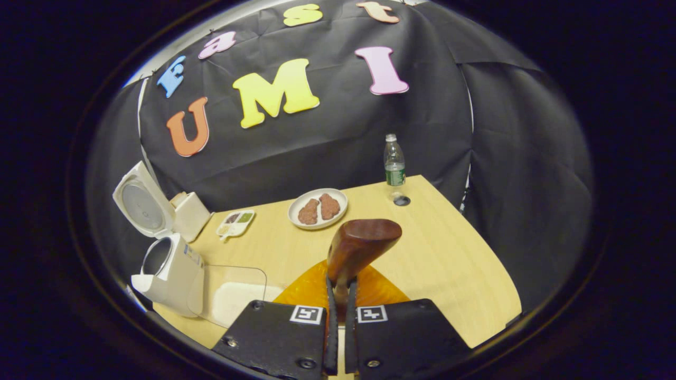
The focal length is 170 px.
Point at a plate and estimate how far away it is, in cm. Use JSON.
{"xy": [336, 194], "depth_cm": 60.2}
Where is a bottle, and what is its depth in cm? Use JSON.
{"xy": [393, 157], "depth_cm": 45.3}
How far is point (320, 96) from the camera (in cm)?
58.8
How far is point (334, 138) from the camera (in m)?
0.668
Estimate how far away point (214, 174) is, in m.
0.674
